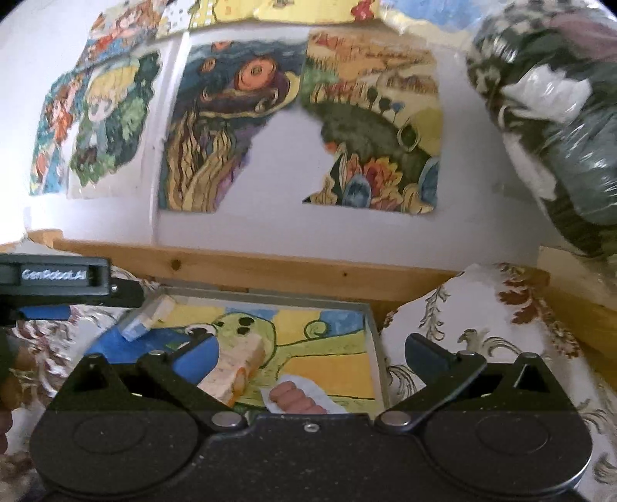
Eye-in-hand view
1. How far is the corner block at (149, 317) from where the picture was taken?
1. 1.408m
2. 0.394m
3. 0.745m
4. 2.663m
2
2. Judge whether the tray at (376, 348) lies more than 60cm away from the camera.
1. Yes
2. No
2
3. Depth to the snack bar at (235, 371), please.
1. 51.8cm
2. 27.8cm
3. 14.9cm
2
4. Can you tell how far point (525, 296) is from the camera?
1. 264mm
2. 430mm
1
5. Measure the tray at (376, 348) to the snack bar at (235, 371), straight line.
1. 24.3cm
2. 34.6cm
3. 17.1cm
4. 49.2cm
3
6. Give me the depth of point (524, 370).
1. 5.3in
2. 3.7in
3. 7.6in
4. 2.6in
4
